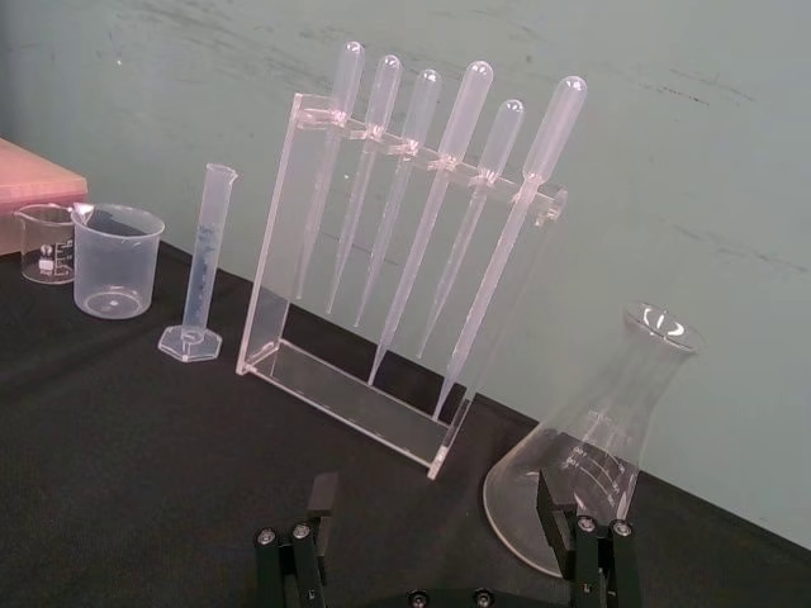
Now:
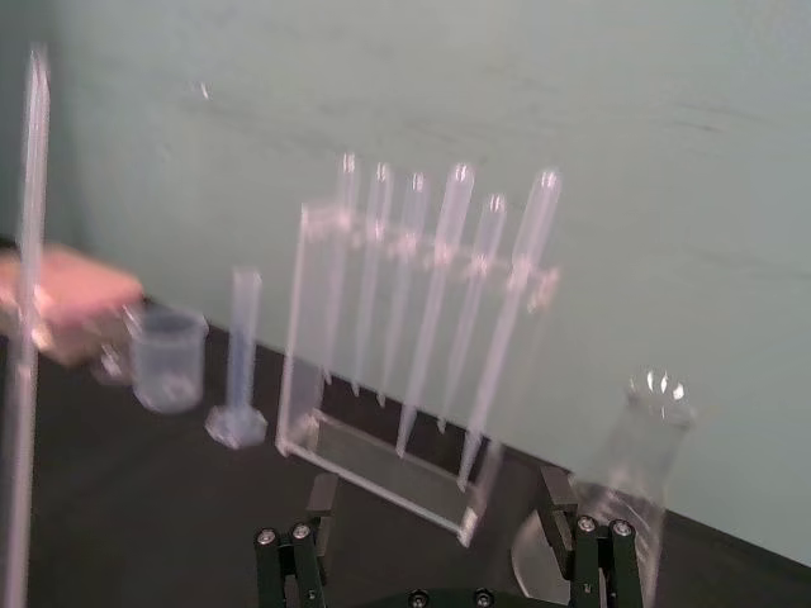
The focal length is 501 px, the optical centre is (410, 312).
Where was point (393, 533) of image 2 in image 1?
[358, 462]
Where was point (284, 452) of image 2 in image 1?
[243, 373]
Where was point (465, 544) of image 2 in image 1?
[432, 475]
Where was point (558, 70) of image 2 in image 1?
[560, 20]
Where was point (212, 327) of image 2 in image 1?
[166, 244]
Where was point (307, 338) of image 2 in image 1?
[282, 246]
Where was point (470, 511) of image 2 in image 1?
[441, 447]
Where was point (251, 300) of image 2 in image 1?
[223, 196]
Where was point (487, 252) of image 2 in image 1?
[497, 158]
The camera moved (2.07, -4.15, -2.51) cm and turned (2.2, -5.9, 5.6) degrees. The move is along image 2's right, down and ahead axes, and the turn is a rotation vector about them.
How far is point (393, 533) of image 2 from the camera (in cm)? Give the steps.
Match in image 1: (358, 462)
Lens distortion: small
With the camera's turn undone = (358, 462) rotated by (-2.2, 5.9, -5.6) degrees = (425, 484)
Shift in y = 484 - 533 = -49 px
Pixels from centre = 484 - 312 = 172 px
Depth = (focal length * move down - pixels from centre * move ahead) / shift = (501 * (-4.15) - 172 * (-2.51)) / (-49) = (-2079.15 - (-431.72)) / (-49) = -1647.43 / (-49) = 33.6 cm
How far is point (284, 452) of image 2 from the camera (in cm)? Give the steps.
Match in image 1: (243, 373)
Lens distortion: small
With the camera's turn undone = (243, 373) rotated by (-2.2, 5.9, -5.6) degrees = (305, 404)
Shift in y = 404 - 452 = -48 px
Pixels from centre = 404 - 312 = 92 px
Depth = (focal length * move down - pixels from centre * move ahead) / shift = (501 * (-4.15) - 92 * (-2.51)) / (-48) = (-2079.15 - (-230.92)) / (-48) = -1848.23 / (-48) = 38.5 cm
